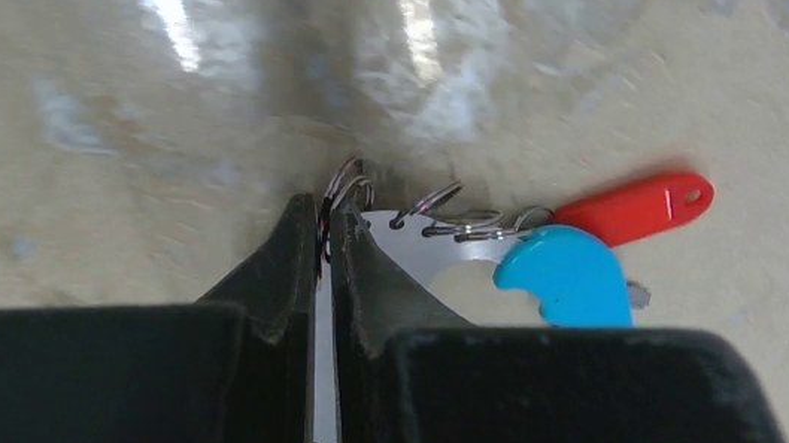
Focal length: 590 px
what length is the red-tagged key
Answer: around 1.5 inches
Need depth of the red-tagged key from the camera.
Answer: around 6.7 inches
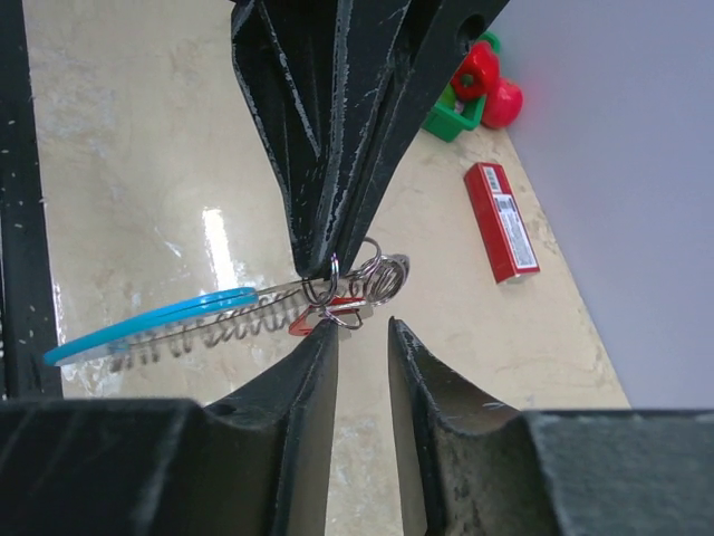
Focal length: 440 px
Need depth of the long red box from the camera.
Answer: around 25.3 inches
